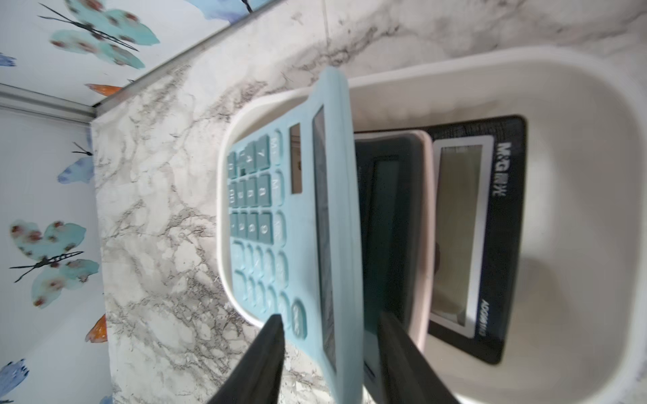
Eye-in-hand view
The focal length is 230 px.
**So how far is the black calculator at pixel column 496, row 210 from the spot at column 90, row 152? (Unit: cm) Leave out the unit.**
70.7

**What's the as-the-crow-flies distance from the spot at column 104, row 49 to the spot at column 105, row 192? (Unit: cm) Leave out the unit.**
22.7

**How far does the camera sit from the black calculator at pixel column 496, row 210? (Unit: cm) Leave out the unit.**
13.0

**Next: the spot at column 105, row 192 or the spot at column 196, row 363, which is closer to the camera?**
spot at column 196, row 363

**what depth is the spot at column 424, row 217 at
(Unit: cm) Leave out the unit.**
10.4

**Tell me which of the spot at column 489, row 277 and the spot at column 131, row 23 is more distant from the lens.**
spot at column 131, row 23

